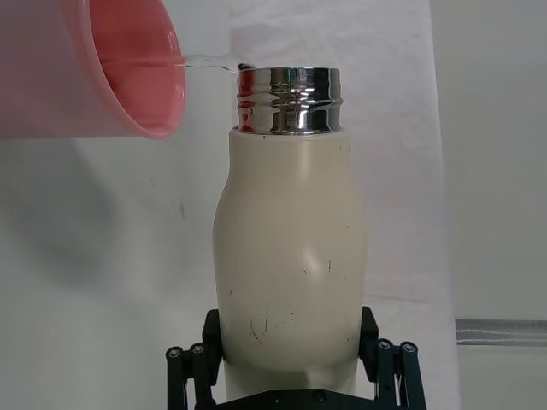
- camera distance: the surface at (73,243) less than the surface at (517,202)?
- Yes
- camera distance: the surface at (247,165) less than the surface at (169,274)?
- Yes
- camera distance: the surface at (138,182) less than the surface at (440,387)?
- Yes
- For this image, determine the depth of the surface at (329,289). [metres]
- Close to 0.136 metres.
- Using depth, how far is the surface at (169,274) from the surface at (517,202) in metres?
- Around 0.681 metres, point to point.
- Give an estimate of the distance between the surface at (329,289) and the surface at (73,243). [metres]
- Straight line: 0.153 metres.
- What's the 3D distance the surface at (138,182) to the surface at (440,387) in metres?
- About 0.486 metres, straight-line.
